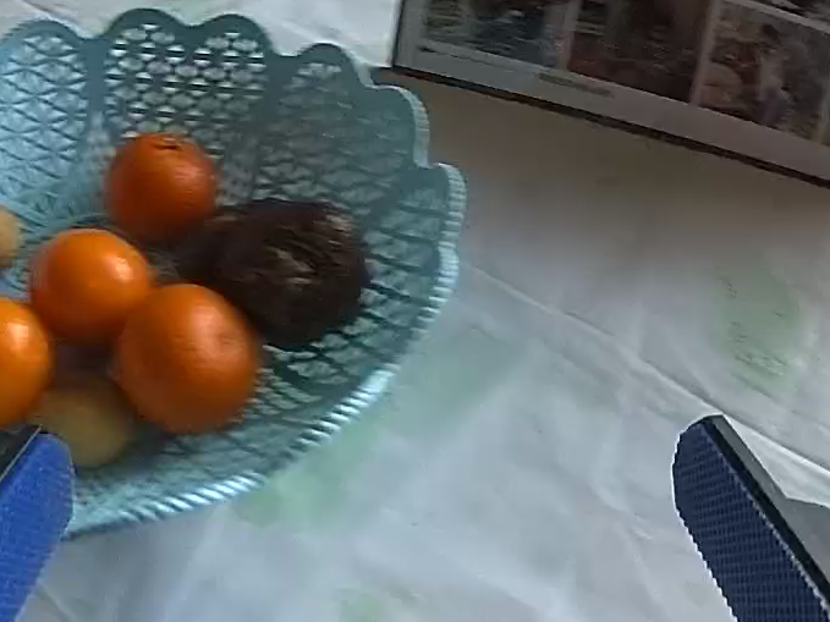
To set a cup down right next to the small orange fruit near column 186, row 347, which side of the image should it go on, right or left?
left

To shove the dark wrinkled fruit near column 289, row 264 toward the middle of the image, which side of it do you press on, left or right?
left

